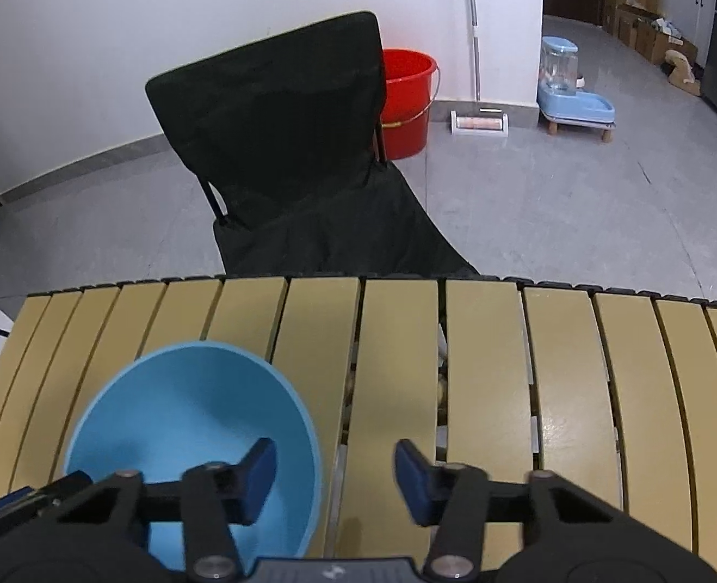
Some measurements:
Operator: Tell me the distance from the viewpoint to point (140, 226). (Unit: mm) Format: JSON
Robot: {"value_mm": 1279}
Operator: is point (583, 333) more distant from the lens than point (347, 213)
Format: JSON
Robot: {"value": false}
Operator: i need the depth for point (166, 281)
(Unit: mm) Format: JSON
Robot: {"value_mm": 346}
Operator: does point (472, 433) sit closer to the lens than point (641, 213) does
Format: JSON
Robot: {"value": true}
Operator: How far is point (347, 213) located from point (222, 416) (mm)? Format: JSON
Robot: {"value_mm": 528}
Operator: Need depth of point (222, 416) from the camera. (Unit: mm) Format: JSON
Robot: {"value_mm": 221}
